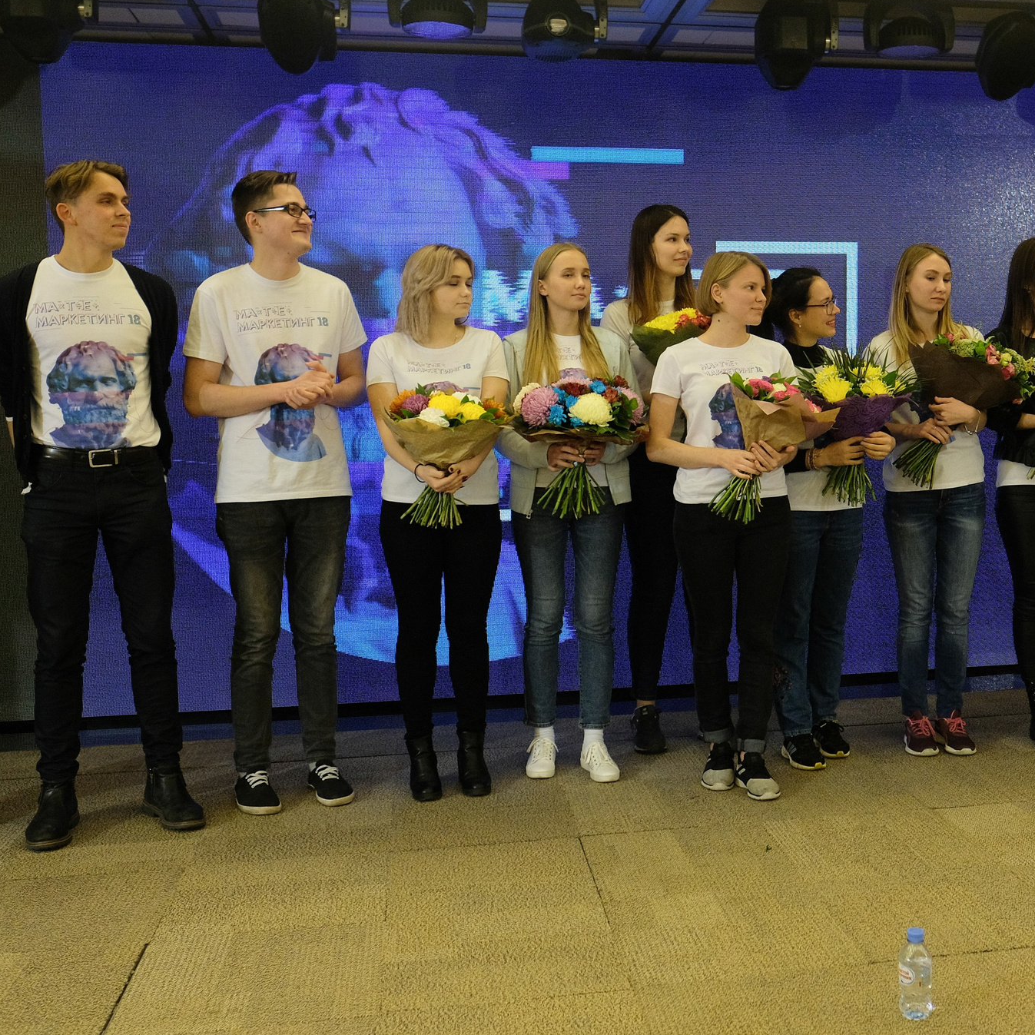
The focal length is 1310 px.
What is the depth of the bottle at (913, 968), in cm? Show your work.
Opposite edges: (913, 927), (916, 1019)
Actual span ~ 17.8 cm
Span in pixels = sqrt((916 - 913)**2 + (1019 - 927)**2) = 92 px
Distance = focal length * actual span / span in pixels = 1310 * 17.8 / 92 = 253.5 cm
